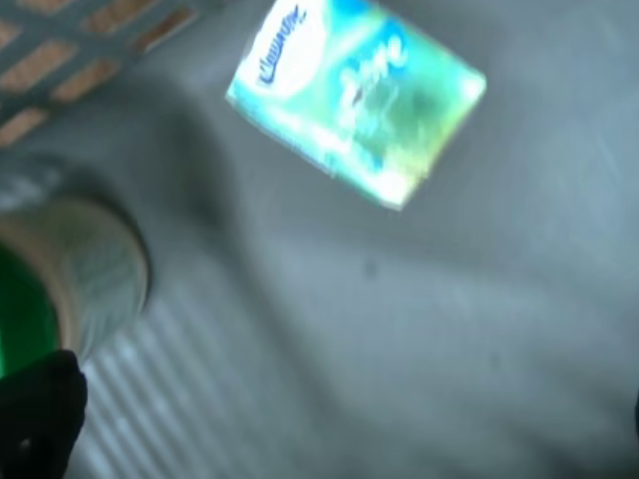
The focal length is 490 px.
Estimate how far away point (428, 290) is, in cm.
20.0
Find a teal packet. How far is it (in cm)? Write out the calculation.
Position in the image: (349, 85)
Opposite edges: (259, 30), (443, 146)
Apparent span = sqrt((443 - 259)^2 + (146 - 30)^2) = 218 px
Physical span: about 7.4 cm
Depth = focal length * physical span / apparent span = 490 * 7.4 / 218 = 16.6 cm
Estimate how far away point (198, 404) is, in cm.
22.7
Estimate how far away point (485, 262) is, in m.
0.194
